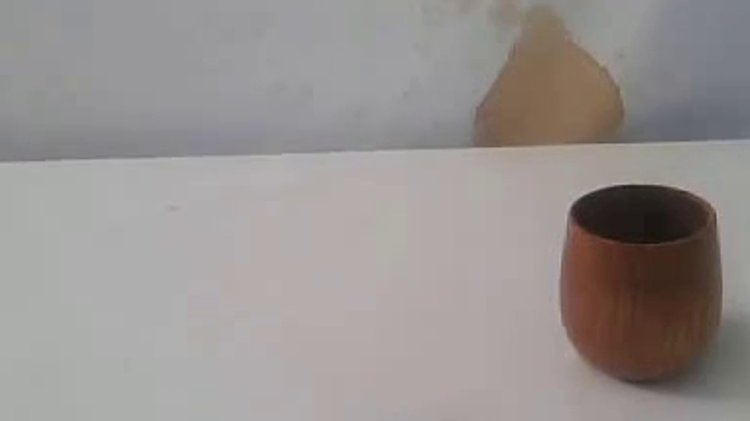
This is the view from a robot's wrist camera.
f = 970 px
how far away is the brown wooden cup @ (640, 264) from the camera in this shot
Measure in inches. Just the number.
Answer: 16.4
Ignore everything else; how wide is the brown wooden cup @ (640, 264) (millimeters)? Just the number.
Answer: 69
